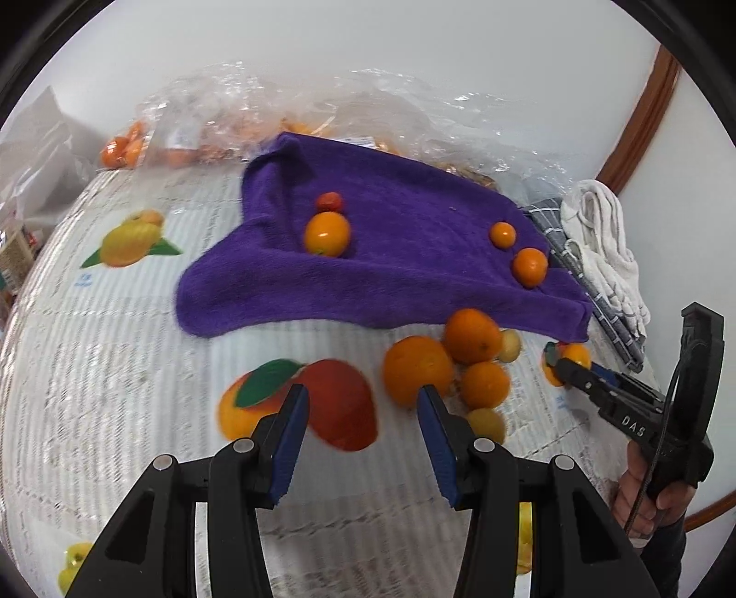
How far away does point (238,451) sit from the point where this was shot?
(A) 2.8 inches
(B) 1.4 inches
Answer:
A
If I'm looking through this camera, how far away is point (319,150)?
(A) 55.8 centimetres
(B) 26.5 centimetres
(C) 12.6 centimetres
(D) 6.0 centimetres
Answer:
B
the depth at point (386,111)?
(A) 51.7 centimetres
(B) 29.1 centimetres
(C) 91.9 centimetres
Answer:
B
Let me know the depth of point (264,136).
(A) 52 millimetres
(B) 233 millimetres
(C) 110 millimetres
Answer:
B
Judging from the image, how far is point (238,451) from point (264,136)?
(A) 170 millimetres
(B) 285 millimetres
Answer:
B
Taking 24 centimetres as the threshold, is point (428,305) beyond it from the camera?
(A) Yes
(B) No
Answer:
B
